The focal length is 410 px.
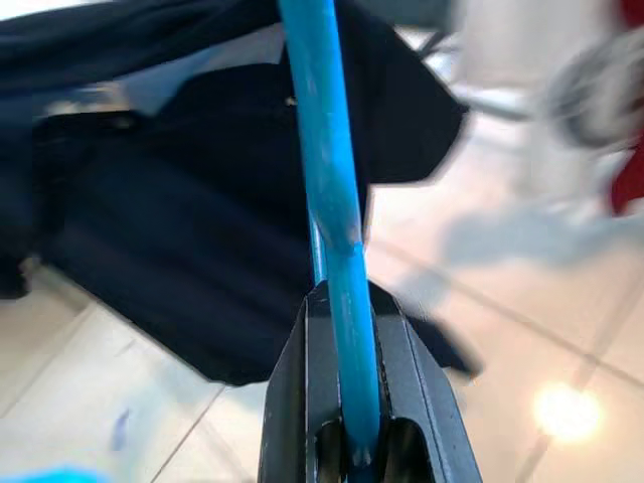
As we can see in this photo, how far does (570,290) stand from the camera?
80.2 centimetres

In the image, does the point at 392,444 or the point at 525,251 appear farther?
the point at 525,251

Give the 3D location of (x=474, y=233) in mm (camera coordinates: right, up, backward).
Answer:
(343, 4, -907)

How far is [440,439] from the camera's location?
0.204 ft

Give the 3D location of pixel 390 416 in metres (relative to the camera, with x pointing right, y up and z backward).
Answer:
(0.011, -0.028, -0.064)

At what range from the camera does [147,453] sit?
98.7 centimetres

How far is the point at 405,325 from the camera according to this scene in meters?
0.082

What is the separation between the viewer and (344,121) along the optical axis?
0.207ft

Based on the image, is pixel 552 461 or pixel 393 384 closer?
pixel 393 384

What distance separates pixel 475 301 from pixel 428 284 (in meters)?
0.103

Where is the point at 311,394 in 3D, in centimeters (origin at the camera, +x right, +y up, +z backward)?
(-0.1, -2.6, -6.6)

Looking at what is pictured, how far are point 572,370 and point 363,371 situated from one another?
2.733 feet

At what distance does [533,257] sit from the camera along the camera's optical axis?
33.37 inches

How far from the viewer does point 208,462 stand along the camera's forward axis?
2.978ft

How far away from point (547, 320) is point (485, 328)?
4.56 inches

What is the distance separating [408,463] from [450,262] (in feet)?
2.882

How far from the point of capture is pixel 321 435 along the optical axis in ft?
0.204

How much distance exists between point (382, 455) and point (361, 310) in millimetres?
24

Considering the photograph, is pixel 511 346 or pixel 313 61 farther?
pixel 511 346

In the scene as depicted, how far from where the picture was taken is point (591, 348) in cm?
74.0

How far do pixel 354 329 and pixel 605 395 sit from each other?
2.732 feet
